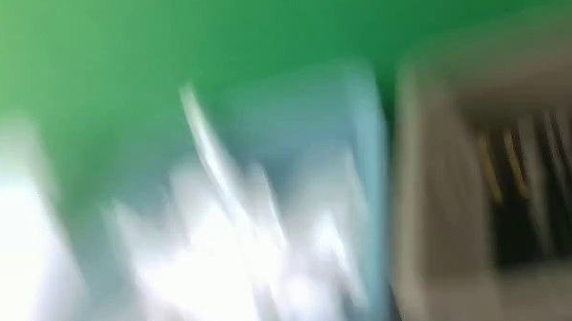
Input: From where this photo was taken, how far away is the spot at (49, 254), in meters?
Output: 0.692
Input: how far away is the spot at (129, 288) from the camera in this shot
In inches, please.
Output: 25.1
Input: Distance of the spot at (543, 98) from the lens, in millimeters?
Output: 640
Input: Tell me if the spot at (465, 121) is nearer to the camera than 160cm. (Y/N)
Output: Y
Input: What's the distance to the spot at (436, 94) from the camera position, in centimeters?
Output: 65.3
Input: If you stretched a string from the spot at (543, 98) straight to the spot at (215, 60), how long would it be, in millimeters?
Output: 253
